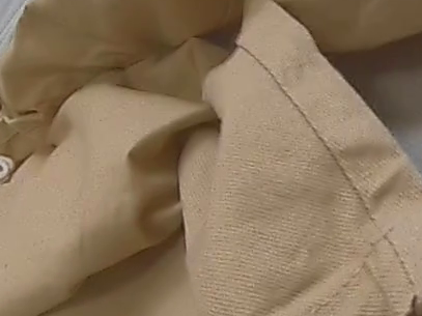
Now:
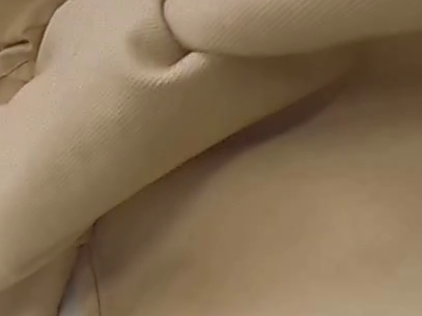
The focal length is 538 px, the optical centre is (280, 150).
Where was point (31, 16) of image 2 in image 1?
[41, 91]
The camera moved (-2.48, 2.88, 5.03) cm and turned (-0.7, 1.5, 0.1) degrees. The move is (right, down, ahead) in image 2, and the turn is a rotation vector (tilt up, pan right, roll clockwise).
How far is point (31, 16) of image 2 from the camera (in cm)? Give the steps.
In image 1: (41, 91)
Lens distortion: too large to triangulate
Depth: about 24.5 cm
